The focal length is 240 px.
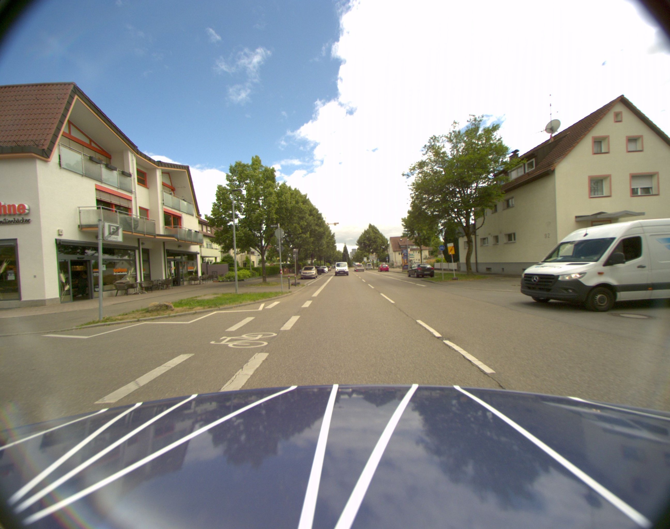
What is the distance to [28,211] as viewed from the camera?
10.4m

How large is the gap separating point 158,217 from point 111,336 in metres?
15.1

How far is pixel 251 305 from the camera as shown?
9.95 meters

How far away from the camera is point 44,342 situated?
605 centimetres

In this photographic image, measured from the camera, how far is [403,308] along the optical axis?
8.69 meters

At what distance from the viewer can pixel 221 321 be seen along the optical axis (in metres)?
7.48

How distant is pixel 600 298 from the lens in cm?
648

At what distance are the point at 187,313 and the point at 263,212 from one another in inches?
423

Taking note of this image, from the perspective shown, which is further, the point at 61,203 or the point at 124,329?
the point at 61,203

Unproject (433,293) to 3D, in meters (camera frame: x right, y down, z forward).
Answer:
(5.11, 1.38, 12.35)

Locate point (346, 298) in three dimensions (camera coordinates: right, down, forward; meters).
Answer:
(0.49, 1.53, 11.31)

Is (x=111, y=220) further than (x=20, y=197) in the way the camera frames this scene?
Yes

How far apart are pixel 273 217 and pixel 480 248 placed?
20123mm

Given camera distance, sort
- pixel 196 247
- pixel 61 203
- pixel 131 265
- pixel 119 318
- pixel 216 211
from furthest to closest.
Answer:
pixel 196 247 > pixel 216 211 > pixel 131 265 > pixel 61 203 > pixel 119 318

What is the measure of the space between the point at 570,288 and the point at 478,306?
2536 mm

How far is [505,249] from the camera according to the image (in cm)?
1995

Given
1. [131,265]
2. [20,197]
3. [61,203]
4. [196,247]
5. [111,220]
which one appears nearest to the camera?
[20,197]

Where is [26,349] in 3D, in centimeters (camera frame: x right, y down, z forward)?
(-732, 194, 556)

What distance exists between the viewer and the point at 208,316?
845cm

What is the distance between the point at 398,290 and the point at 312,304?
233 inches

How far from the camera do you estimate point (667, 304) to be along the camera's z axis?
25.1 ft

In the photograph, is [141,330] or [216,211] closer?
[141,330]

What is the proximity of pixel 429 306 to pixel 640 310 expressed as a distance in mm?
5919
